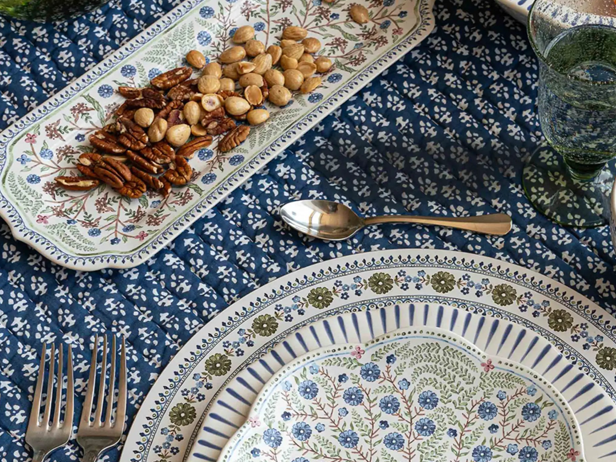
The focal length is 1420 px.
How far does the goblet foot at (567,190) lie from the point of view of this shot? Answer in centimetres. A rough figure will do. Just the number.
89
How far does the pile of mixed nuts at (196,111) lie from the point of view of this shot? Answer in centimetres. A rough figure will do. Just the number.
91
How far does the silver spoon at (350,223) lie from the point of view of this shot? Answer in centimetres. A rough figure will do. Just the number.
87
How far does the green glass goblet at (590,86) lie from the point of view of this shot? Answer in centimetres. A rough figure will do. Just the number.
79
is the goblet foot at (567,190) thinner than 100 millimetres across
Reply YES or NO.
YES
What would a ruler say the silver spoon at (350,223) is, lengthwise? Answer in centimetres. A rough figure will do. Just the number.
14
